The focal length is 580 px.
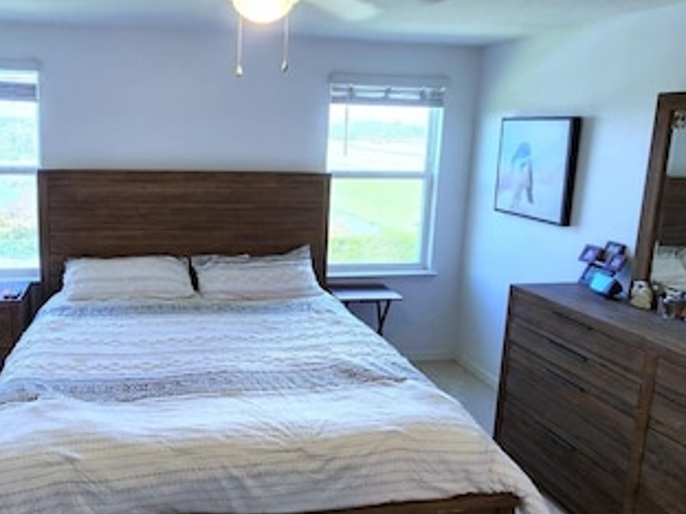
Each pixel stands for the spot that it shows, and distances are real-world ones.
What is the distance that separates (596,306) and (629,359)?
0.36 m

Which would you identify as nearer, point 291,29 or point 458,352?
point 291,29

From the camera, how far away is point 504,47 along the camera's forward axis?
4.03 m

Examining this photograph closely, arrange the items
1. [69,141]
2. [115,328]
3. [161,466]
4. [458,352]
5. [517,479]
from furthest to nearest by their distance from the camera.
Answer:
1. [458,352]
2. [69,141]
3. [115,328]
4. [517,479]
5. [161,466]

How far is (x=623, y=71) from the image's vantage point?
3.24 meters

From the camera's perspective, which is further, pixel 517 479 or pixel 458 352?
pixel 458 352

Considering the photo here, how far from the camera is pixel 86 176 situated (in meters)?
3.31

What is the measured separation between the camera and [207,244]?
3.67 metres

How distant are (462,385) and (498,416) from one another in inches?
34.9

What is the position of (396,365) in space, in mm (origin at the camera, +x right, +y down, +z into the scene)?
(197, 456, 2563)

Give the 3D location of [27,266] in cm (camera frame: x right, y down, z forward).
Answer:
(-204, 7, 339)

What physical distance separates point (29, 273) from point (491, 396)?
3.09 metres

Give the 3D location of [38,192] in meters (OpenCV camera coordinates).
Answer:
(-1.88, -0.40, 3.23)

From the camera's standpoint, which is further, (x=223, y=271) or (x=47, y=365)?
(x=223, y=271)

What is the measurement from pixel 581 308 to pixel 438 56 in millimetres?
2099

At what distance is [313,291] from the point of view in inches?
140

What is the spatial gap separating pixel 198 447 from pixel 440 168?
3049mm

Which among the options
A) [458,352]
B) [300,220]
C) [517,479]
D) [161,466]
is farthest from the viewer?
[458,352]

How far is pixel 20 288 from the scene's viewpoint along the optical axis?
3.15 metres

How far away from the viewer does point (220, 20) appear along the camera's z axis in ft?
10.3

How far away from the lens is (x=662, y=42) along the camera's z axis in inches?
120

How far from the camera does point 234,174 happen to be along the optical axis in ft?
12.0

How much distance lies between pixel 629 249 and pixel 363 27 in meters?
1.79
